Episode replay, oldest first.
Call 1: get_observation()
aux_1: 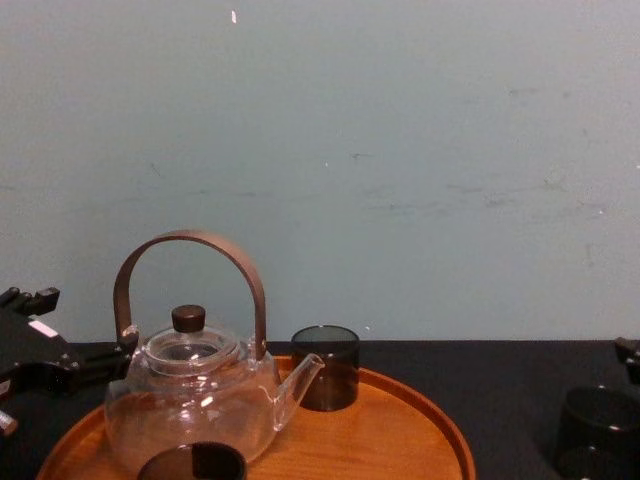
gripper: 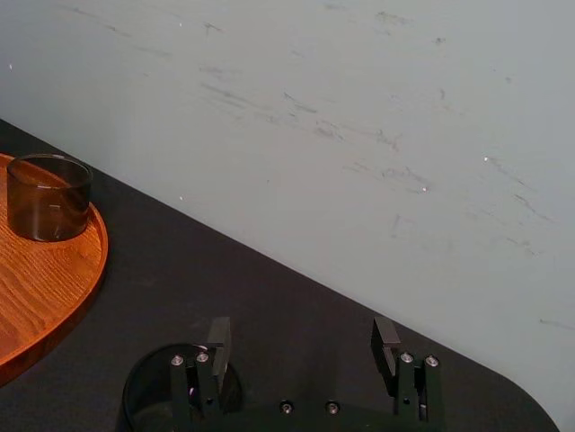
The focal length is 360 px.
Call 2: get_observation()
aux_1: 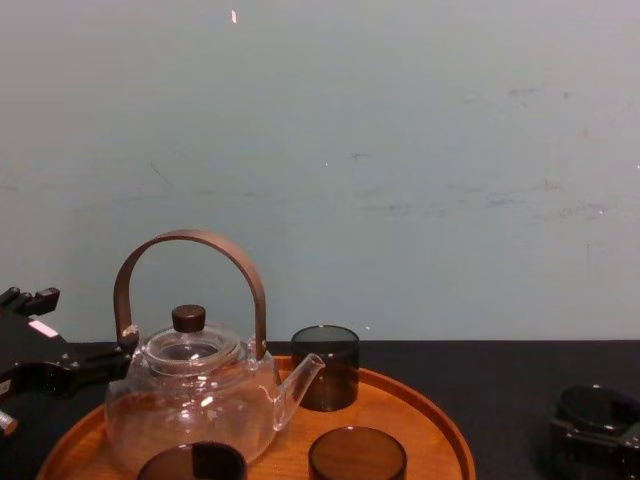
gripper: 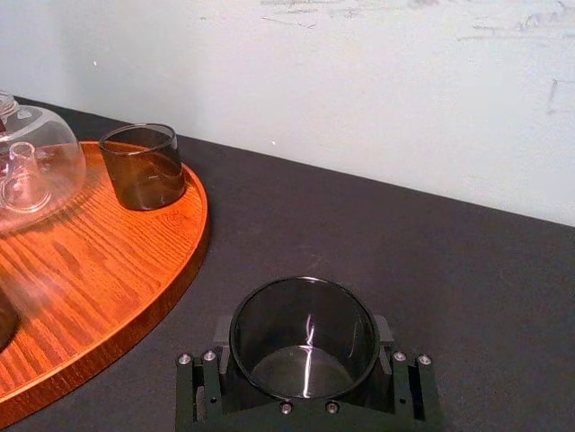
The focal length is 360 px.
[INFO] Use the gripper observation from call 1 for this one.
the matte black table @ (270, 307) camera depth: 14.5 inches
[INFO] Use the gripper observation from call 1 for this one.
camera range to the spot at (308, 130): 15.3 inches
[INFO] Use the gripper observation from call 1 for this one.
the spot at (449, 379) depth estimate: 14.3 inches
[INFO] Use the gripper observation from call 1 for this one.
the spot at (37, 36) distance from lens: 17.9 inches
